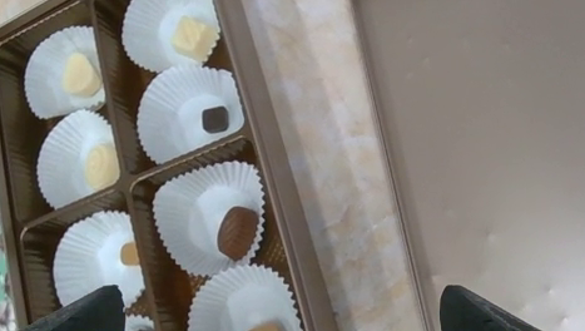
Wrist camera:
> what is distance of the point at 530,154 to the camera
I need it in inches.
The depth is 13.2 inches.
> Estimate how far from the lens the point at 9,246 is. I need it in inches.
I'd say 14.9 inches.
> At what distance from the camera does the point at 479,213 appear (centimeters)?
About 33.5 centimeters from the camera.
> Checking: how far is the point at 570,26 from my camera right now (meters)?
Close to 0.347 meters.
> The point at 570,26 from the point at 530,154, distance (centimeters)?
approx 8.6 centimeters
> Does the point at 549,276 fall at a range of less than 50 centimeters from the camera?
yes
